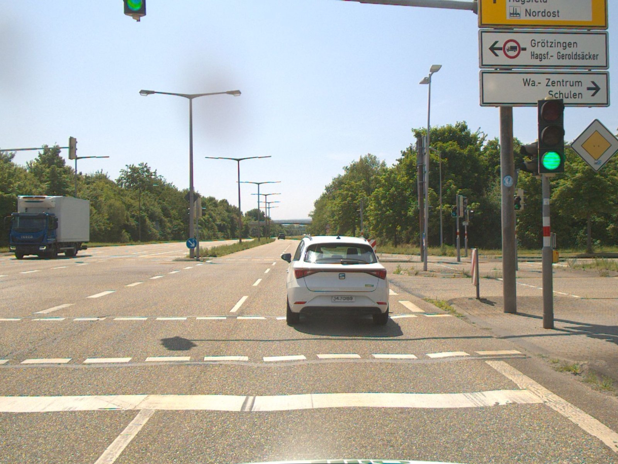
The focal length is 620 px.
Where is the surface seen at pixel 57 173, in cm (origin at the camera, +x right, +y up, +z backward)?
(-2750, 609, -6907)

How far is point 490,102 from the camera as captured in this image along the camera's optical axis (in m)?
11.7

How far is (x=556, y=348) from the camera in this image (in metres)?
8.14

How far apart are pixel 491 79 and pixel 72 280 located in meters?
14.6

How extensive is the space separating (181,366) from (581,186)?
41.1 metres

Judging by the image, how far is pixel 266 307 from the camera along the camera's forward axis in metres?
12.9

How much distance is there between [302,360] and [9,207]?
56823 millimetres

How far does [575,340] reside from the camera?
8691 millimetres

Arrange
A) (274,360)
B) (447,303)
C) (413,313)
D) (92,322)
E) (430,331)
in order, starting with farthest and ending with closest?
(447,303), (413,313), (92,322), (430,331), (274,360)

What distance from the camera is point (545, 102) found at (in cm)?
966

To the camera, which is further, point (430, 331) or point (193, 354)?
point (430, 331)

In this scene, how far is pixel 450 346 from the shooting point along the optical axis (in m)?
8.49

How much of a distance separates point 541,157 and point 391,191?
48.9m

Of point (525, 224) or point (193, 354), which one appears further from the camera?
point (525, 224)

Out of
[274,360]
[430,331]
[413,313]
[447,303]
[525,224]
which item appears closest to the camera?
[274,360]

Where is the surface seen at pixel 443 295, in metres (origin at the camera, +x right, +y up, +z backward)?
(3.26, -1.48, -15.03)

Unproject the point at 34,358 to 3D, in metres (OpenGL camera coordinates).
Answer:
(-3.35, -1.47, -7.73)

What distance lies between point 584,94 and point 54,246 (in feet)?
107

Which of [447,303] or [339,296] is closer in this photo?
[339,296]

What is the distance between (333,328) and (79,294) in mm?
8062

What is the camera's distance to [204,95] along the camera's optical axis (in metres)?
35.4

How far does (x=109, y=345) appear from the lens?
8663 mm

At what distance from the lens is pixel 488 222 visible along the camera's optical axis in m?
55.7
